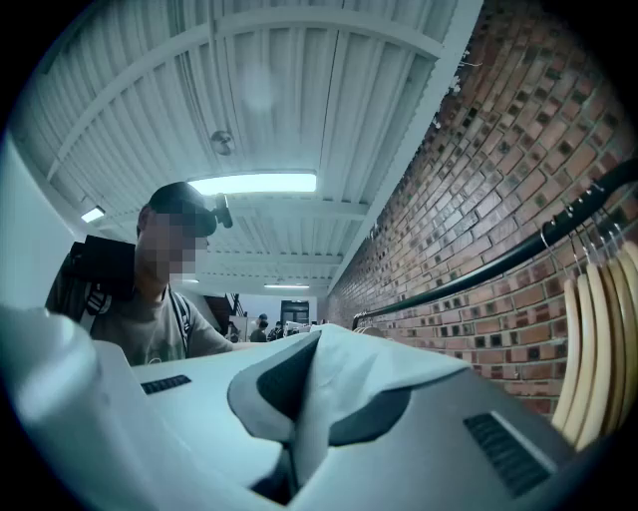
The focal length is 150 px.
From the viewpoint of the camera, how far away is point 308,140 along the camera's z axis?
3.721 feet

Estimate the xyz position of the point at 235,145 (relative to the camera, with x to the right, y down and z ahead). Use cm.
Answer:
(-79.0, -104.4, 109.8)

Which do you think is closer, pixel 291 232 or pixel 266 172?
pixel 266 172

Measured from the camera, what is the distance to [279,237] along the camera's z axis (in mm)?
2582

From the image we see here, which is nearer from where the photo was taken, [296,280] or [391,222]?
[391,222]

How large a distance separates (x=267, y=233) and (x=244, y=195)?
0.88 meters

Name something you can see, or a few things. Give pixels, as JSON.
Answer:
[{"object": "rail", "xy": [498, 263]}, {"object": "cloth", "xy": [335, 384]}]

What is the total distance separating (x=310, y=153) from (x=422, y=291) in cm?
145.8

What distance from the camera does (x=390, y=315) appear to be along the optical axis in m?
1.12

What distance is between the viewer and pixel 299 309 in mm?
5285

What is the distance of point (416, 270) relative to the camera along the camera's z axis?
85.2 cm

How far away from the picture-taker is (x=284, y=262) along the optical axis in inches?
125.15

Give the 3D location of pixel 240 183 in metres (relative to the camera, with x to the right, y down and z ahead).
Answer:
(-0.643, -0.597, 1.057)

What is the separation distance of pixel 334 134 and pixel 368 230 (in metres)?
1.05

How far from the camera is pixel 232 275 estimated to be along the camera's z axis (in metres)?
4.38

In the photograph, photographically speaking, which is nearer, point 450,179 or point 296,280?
point 450,179

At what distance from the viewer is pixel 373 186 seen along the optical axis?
1605mm

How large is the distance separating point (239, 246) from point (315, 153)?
238.5 centimetres
